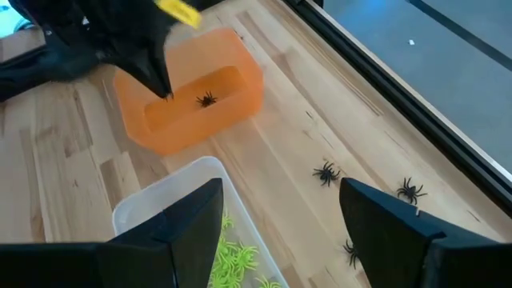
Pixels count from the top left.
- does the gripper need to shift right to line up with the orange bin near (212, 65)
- nope
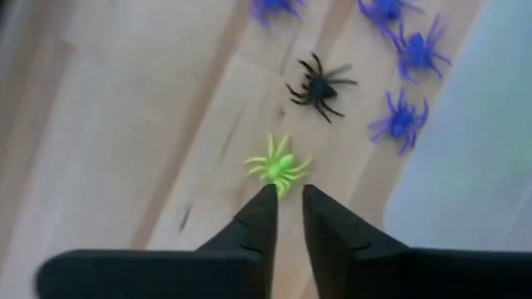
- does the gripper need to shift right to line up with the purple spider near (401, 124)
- yep
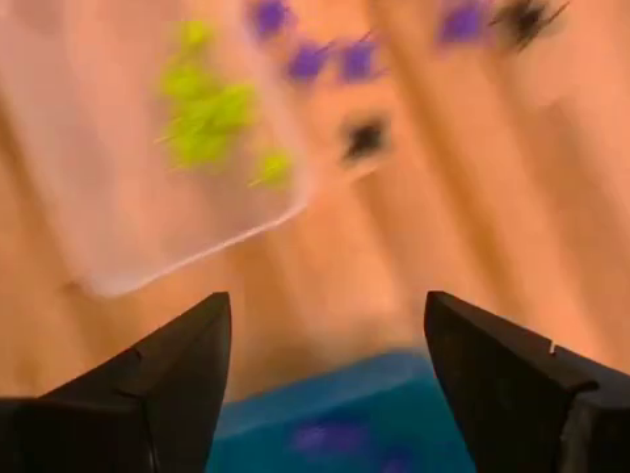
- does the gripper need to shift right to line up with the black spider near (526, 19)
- yep
